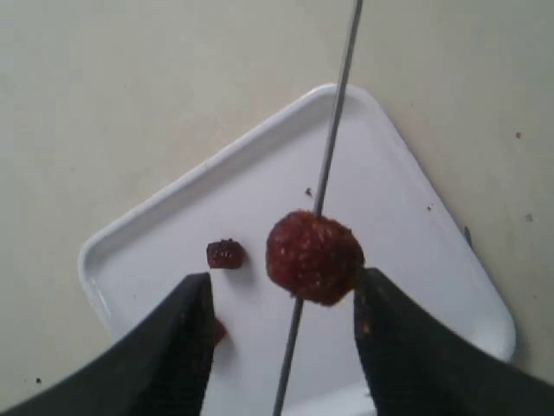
the spot at pixel (x=269, y=307) range from camera ... 29 centimeters
the spot at pixel (x=265, y=52) camera depth ... 28 centimeters
far object the spot at pixel (x=285, y=301) vs the spot at pixel (x=170, y=377) ... the spot at pixel (x=285, y=301)
camera-to-spot at pixel (x=270, y=324) distance ... 29 centimeters
